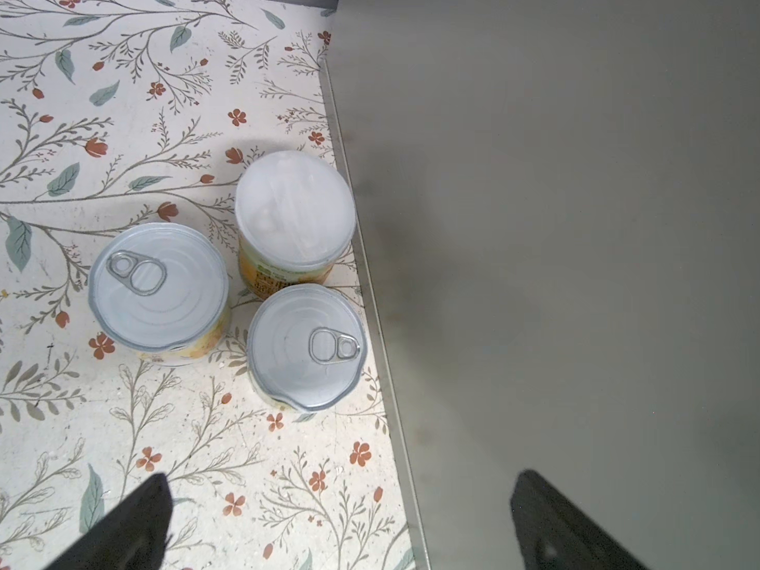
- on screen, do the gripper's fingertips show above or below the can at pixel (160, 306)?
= below
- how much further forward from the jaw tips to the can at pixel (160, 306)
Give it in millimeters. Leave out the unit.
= 117
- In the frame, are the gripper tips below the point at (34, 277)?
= yes
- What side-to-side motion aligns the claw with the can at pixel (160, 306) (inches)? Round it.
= 4 to the left
